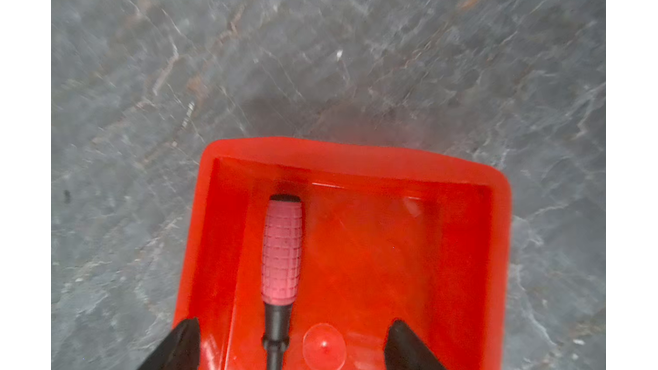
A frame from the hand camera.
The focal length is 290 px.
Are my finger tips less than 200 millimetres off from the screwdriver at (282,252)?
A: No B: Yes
B
